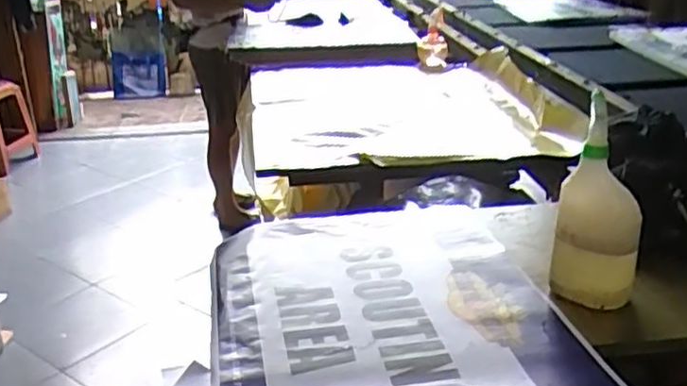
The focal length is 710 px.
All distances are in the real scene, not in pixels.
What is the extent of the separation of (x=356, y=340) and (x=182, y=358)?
155.8 centimetres

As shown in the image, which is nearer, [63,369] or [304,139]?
[304,139]

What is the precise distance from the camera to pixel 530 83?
5.449 ft

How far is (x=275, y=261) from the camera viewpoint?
3.335 feet

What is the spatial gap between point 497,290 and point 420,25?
173.2cm

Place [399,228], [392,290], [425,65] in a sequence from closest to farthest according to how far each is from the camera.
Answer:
[392,290] → [399,228] → [425,65]

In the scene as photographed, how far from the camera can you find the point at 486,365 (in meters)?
0.797

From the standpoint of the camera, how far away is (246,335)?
862mm

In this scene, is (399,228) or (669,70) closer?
(399,228)

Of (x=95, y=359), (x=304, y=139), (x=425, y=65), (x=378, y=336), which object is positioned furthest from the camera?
(x=95, y=359)

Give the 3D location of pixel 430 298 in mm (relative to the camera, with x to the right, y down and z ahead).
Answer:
(113, 138, 926)

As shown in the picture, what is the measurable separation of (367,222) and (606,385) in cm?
48.4

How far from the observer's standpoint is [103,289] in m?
2.693

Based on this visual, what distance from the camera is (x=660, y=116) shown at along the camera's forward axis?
1.281 m

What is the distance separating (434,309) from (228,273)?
308 mm

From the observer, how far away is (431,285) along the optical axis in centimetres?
96.2

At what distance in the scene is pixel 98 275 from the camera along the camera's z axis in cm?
275.8

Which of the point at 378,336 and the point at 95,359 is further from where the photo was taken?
the point at 95,359

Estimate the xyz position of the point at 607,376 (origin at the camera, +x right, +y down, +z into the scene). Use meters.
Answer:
(0.284, 0.198, 0.769)

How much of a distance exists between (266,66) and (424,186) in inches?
23.91

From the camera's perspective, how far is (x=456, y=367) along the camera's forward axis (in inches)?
31.25

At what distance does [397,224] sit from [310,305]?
26.0 centimetres

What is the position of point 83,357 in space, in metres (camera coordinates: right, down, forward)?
(-0.857, 0.542, 2.290)
